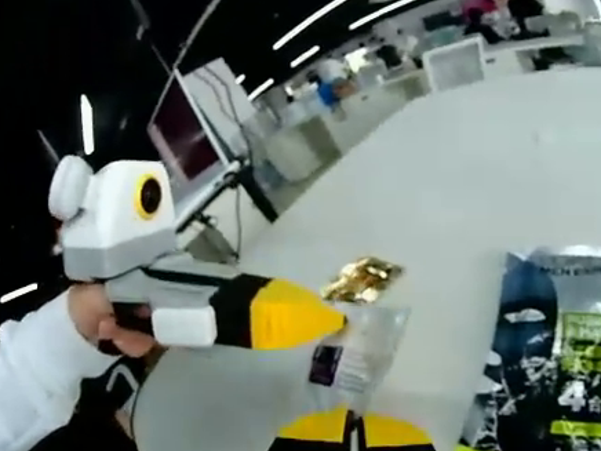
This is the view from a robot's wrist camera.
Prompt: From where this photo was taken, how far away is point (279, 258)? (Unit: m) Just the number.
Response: 0.415

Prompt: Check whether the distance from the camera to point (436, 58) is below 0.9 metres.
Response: No

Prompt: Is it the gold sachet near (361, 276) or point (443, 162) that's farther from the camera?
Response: point (443, 162)

